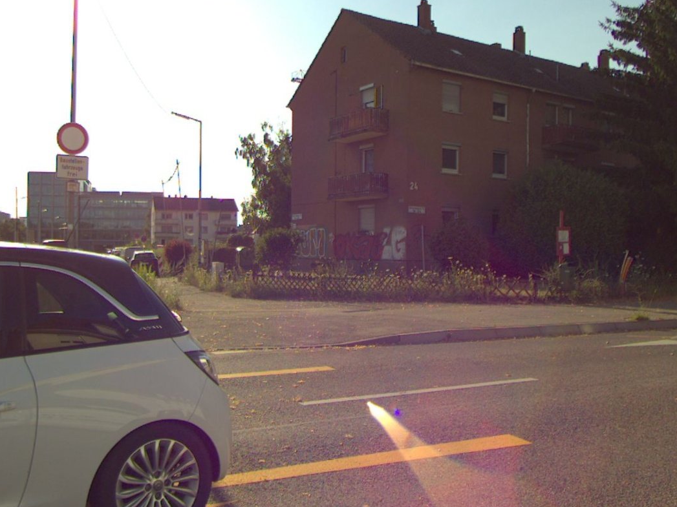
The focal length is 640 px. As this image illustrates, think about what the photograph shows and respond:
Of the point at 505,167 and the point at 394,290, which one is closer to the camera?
the point at 394,290

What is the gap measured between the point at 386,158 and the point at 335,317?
18.4m

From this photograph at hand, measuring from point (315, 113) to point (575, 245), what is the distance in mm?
14399

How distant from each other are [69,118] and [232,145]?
1882 inches

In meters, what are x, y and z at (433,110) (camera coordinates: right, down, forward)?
(4.29, -6.31, 29.79)

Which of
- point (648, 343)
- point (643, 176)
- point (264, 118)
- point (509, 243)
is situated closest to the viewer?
point (648, 343)

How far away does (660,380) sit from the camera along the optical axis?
24.2 ft

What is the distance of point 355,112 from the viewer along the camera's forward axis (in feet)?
96.6

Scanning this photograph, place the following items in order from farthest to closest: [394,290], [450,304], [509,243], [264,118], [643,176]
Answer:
[264,118] → [643,176] → [509,243] → [394,290] → [450,304]

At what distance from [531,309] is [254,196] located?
45942mm

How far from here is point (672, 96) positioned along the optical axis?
2949 cm

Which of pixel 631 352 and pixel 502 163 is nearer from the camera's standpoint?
pixel 631 352

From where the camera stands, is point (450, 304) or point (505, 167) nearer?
point (450, 304)

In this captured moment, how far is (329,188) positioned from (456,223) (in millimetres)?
7574

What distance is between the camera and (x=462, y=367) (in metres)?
8.02

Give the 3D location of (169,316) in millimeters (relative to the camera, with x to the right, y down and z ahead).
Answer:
(-879, 318, 3231)

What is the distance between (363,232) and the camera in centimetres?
3069

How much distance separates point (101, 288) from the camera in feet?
9.92

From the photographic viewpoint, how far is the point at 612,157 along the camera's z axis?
38.3 m

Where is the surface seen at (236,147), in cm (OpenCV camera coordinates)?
(-946, -944, 5820)

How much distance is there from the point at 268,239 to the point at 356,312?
1592cm

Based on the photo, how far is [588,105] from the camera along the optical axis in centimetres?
3697

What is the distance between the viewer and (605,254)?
27.2 meters
